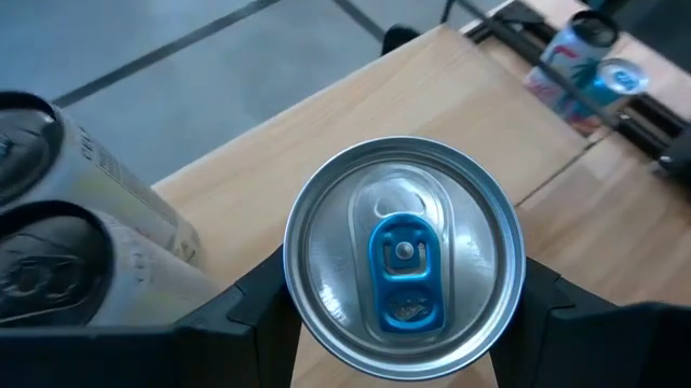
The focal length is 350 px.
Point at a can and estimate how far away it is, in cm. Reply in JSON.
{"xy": [404, 251], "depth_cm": 7.6}
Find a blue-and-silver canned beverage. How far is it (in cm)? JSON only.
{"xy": [618, 84], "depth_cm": 37.3}
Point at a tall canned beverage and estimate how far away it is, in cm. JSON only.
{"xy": [58, 167], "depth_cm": 12.8}
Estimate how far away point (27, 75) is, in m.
1.586
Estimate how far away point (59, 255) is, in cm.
11.3
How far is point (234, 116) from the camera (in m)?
1.528
